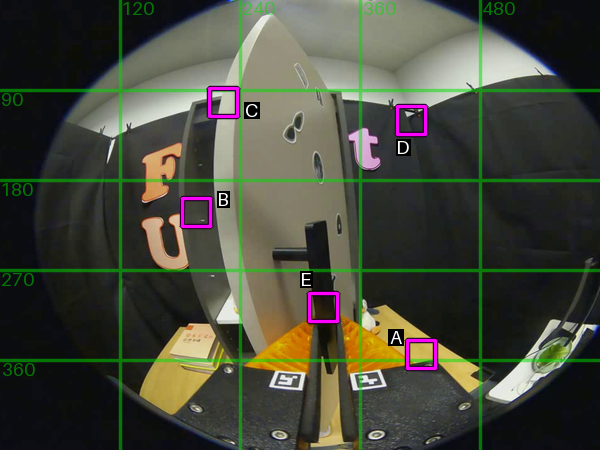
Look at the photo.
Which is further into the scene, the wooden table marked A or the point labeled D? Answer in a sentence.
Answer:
Of the wooden table marked A and the point labeled D, the camera is farther from the point labeled D.
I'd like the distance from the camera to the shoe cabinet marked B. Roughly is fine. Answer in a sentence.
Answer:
The camera is separated from the shoe cabinet marked B by 436 millimeters.
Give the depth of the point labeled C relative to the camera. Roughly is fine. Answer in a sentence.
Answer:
The z-distance from the camera to the point labeled C is 105 millimeters.
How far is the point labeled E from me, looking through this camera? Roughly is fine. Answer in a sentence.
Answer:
From the viewpoint of this photo, the point labeled E is 117 millimeters away.
